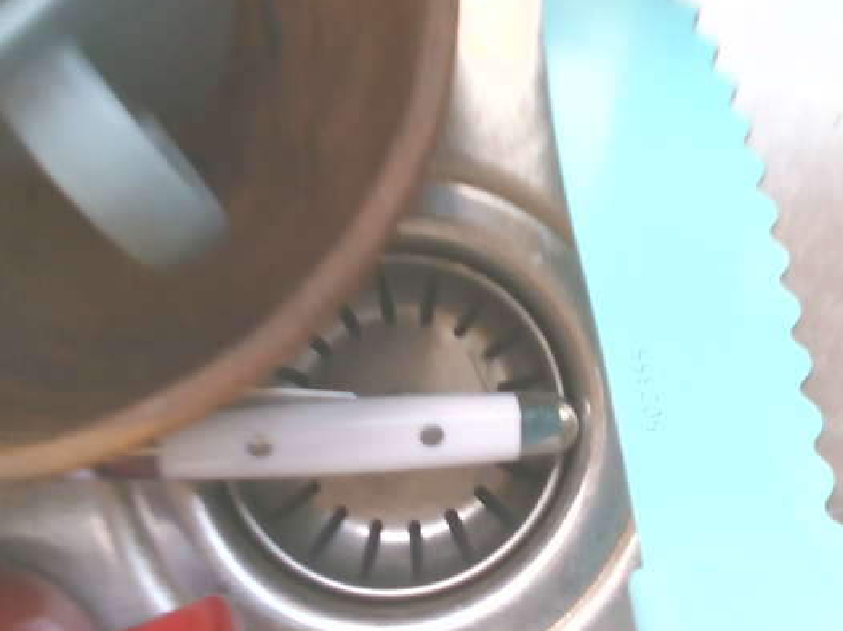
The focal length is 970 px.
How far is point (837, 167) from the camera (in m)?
0.216
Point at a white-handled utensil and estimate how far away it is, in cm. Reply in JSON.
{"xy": [354, 433], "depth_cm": 19.4}
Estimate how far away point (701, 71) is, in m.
0.218
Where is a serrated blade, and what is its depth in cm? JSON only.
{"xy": [689, 321], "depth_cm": 20.8}
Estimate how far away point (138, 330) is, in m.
0.185
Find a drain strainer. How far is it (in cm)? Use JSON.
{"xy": [393, 502], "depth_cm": 22.1}
